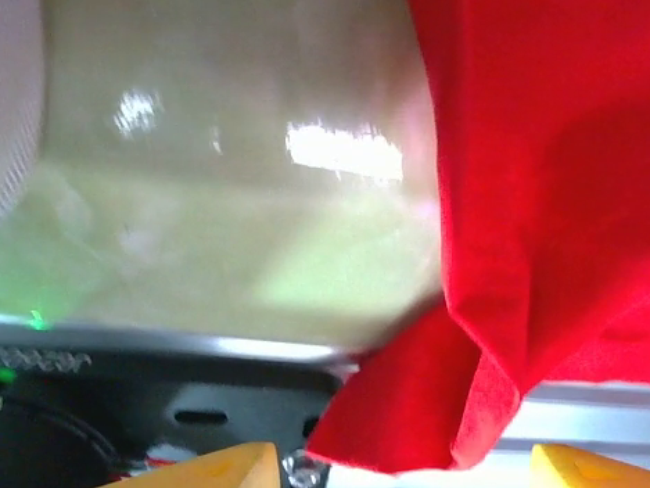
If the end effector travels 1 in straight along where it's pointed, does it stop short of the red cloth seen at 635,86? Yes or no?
yes
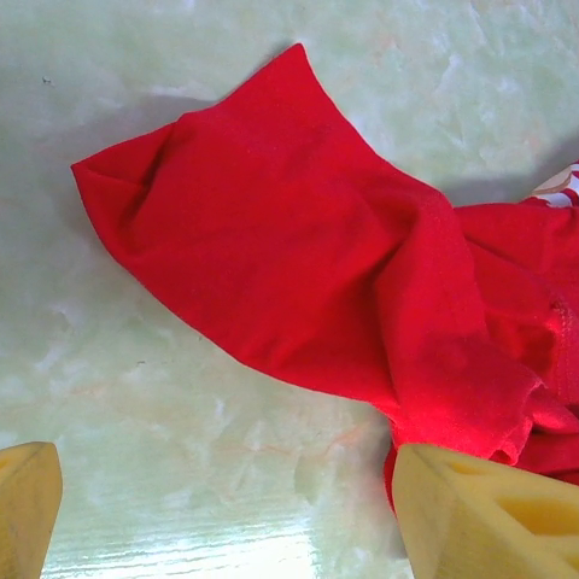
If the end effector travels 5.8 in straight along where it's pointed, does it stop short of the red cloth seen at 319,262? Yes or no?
no
